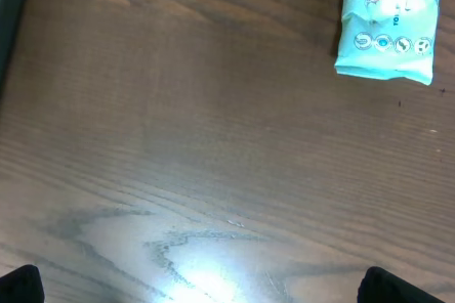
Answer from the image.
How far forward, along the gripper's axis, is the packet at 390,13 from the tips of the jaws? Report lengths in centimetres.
About 21.3 cm.

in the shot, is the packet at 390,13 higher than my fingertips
Yes.

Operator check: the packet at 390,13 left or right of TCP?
Right.

